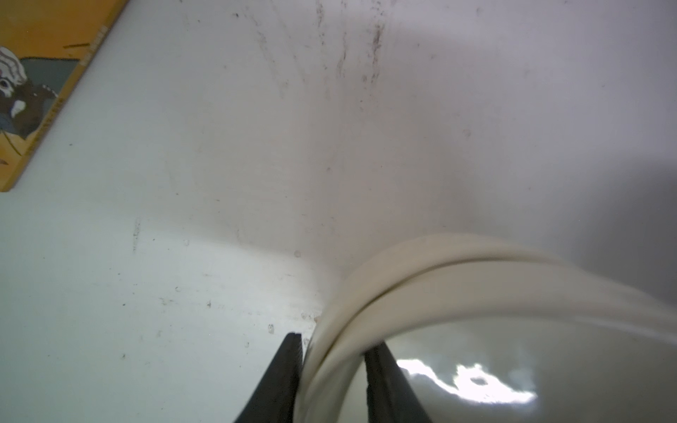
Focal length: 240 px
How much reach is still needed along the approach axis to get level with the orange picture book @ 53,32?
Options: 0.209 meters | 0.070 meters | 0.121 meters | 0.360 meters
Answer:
0.070 meters
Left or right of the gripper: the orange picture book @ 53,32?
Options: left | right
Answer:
left
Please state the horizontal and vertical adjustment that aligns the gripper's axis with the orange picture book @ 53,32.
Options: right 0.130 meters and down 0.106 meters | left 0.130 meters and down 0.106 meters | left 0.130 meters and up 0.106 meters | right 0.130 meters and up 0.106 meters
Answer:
left 0.130 meters and up 0.106 meters
